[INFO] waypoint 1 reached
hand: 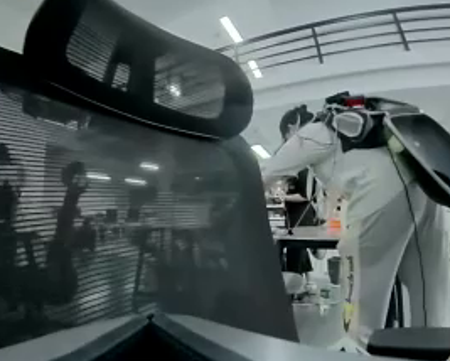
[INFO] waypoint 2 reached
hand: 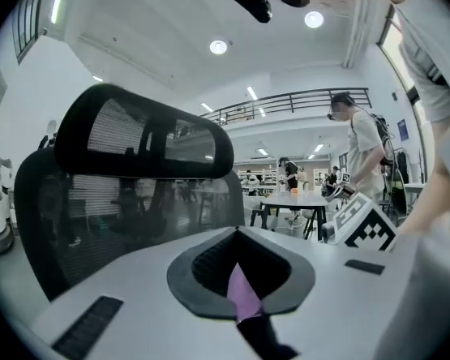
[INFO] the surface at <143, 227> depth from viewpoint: 20.0 cm
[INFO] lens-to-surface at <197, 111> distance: 531.7 cm
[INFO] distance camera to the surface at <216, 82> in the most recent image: 391.4 cm
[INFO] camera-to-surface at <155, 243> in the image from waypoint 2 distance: 20.9 cm
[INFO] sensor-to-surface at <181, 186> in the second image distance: 27.2 cm
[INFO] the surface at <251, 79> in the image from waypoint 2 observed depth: 345.8 cm
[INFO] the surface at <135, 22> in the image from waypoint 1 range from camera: 28.6 cm
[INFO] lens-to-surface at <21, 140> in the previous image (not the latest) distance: 16.2 cm
